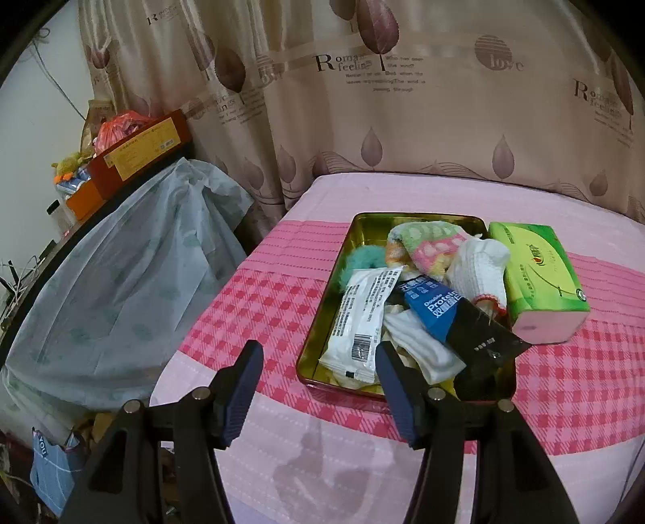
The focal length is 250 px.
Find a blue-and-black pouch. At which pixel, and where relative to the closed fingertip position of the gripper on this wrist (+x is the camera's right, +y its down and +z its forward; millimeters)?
(451, 319), offset (101, -3, 36)

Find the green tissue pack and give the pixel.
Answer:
(539, 274)

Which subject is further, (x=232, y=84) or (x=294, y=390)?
(x=232, y=84)

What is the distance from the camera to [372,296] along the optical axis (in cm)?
21.5

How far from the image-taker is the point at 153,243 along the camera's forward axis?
59.9 cm

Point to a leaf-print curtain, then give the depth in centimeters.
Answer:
(402, 101), 38.5 centimeters

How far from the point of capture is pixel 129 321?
54.7 cm

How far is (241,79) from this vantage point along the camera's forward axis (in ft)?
1.36

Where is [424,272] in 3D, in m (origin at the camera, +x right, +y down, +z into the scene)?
(0.100, -0.005, 0.217)

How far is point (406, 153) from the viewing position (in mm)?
463

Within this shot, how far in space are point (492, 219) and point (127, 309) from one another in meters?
0.88

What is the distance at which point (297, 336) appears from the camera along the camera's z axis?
26.9 cm

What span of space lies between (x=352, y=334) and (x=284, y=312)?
118 millimetres

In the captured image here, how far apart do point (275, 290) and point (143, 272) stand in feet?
1.68

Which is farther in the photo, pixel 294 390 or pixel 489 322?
pixel 294 390

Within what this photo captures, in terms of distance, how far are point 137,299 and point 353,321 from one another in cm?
65.6

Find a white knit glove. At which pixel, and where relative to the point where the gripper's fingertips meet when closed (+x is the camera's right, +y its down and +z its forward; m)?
[479, 270], offset (0.139, -0.041, 0.049)

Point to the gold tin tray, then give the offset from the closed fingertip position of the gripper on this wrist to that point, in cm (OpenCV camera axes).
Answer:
[362, 226], offset (6.1, -10.5, 20.1)

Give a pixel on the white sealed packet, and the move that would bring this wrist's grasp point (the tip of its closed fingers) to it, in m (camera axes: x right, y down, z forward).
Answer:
[358,319], offset (0.035, 0.001, 0.079)

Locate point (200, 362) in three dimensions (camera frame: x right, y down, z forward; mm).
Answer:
(-146, 105, 271)

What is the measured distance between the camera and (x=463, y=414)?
60mm

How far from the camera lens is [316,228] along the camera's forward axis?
1.363 ft

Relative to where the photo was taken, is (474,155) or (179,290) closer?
(474,155)
